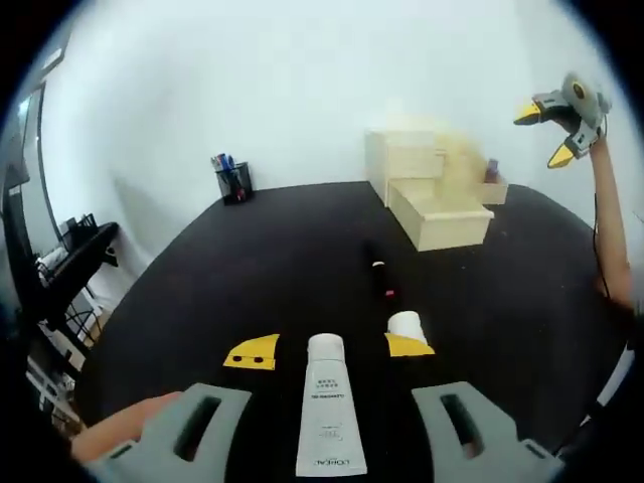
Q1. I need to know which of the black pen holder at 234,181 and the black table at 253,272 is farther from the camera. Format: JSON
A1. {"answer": "black pen holder"}

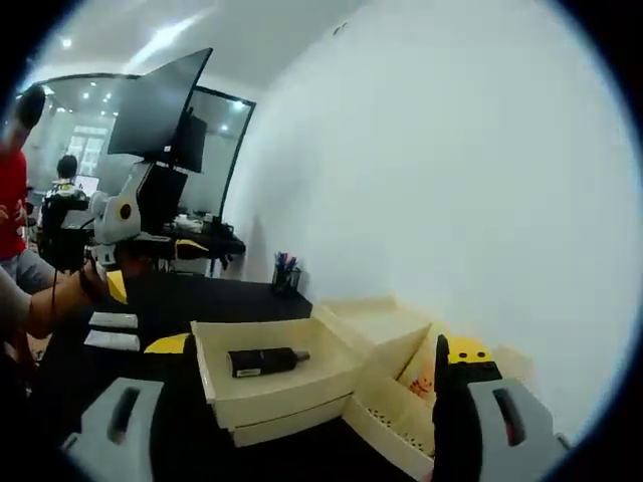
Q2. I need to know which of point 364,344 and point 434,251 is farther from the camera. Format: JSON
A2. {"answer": "point 434,251"}

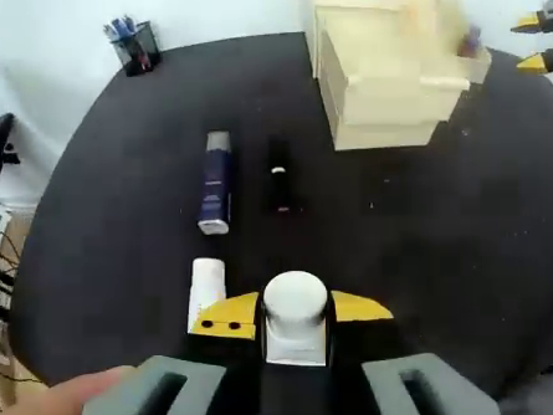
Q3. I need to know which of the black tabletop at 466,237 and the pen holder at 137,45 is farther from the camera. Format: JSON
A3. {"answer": "pen holder"}

